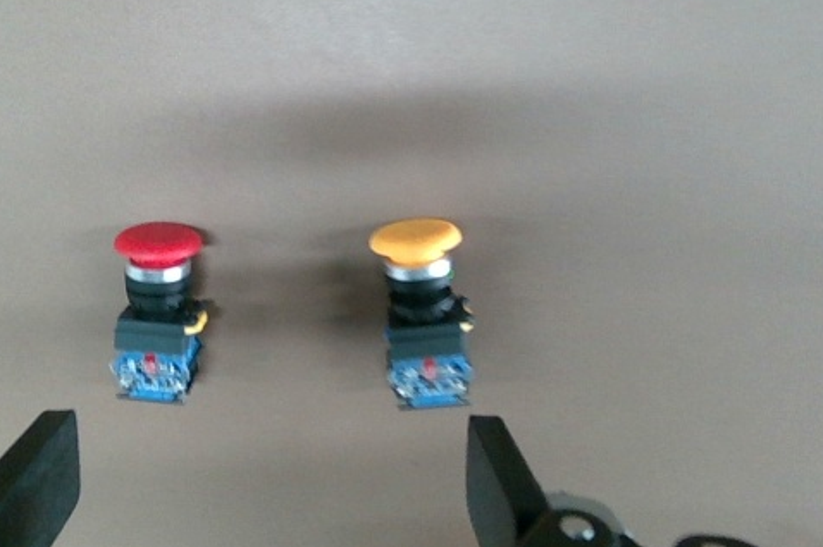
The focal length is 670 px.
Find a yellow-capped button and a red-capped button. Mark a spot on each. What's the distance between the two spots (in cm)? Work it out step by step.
Yellow-capped button: pixel (412, 243), depth ~ 28.5 cm
Red-capped button: pixel (155, 246), depth ~ 29.2 cm
Difference across the image ~ 11.1 cm
Depth difference = 29.2 - 28.5 = 0.7 cm
Total distance = sqrt(difference across the image**2 + depth difference**2) = sqrt(11.1**2 + 0.7**2) = 11.1 cm
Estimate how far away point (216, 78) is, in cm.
30.2
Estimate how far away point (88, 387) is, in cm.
33.9
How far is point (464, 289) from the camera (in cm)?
31.3
